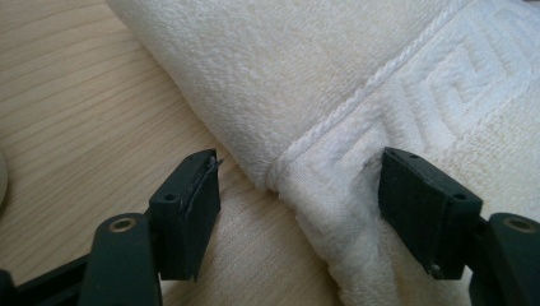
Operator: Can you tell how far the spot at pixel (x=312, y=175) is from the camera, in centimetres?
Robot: 8.5cm.
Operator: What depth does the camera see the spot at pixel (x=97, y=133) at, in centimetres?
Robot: 11.6cm.
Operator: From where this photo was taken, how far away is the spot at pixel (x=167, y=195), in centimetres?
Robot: 6.8cm.
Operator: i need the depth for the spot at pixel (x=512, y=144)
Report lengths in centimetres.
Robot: 10.2cm.
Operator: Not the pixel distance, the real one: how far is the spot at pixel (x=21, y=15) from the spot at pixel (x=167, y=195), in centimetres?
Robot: 14.9cm.
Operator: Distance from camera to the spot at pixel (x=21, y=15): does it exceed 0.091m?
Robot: Yes.
